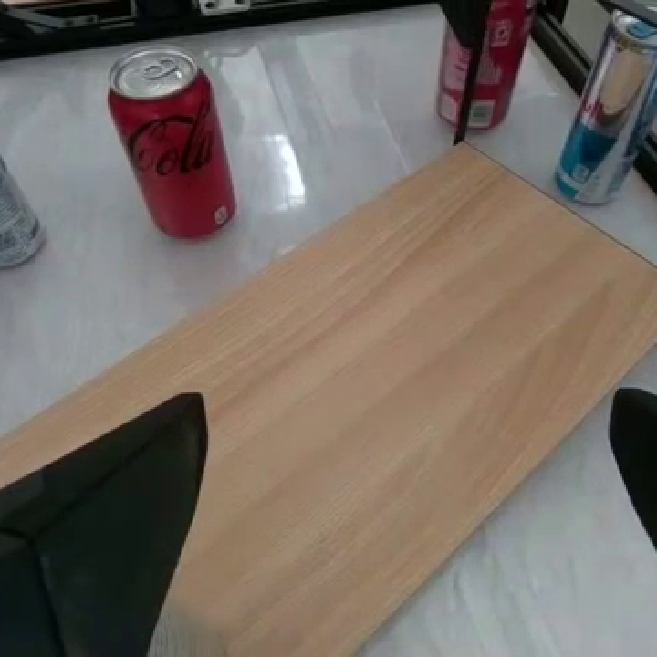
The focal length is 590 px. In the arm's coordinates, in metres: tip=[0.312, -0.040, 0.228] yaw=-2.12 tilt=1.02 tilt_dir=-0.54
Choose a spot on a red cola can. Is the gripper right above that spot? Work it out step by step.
Red cola can: pixel (163, 110)
Where the gripper would land: (377, 634)
Offset right in the image ≈ -0.125 m
Offset up in the image ≈ 0.269 m
Image right, in the arm's axes = (cos(yaw), sin(yaw)) = (cos(-2.12), sin(-2.12)) = (-0.522, -0.853)
Image up, in the arm's axes = (-sin(yaw), cos(yaw)) = (0.853, -0.522)
Move = offset right · image right + offset up · image up = -0.125 · (-0.522, -0.853) + 0.269 · (0.853, -0.522) = (0.295, -0.034) m
Target = tip + move = (0.312, -0.040) + (0.295, -0.034) = (0.607, -0.074) m
Distance to move = √(0.295² + (-0.034)²) = 0.297 m
Lined up (within 0.02 m)? 0.297 ≥ 0.02, so no
